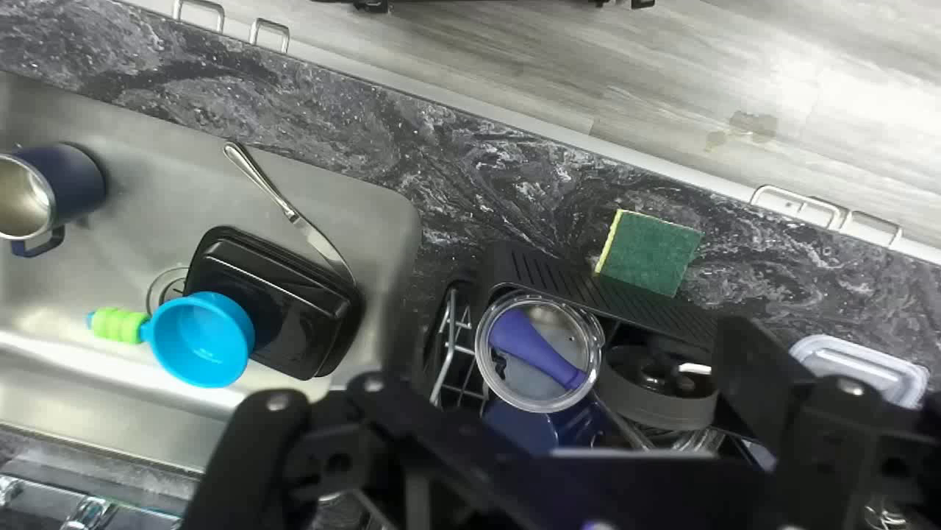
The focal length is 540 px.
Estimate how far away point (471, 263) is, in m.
0.524
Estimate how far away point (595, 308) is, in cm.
37.8
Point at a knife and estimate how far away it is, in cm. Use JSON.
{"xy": [276, 196], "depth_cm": 64.2}
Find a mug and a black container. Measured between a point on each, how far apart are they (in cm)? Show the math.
Mug: at (74, 179), depth ≈ 59.9 cm
Black container: at (283, 305), depth ≈ 65.0 cm
Offset in the image plane ≈ 25.7 cm
Depth offset = 65.0 - 59.9 = 5.1 cm
Distance = √(offset in the image plane² + depth offset²) = √(25.7² + 5.1²) = 26.2 cm
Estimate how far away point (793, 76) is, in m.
1.305
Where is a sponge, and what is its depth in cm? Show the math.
Pixel: (650, 253)
Opposite edges: (606, 238), (687, 265)
Span in pixels = √((687 - 606)² + (265 - 238)²) = 85 px
True span ≈ 8.4 cm
Depth = focal length · true span / span in pixels = 540 · 8.4 / 85 = 53.4 cm
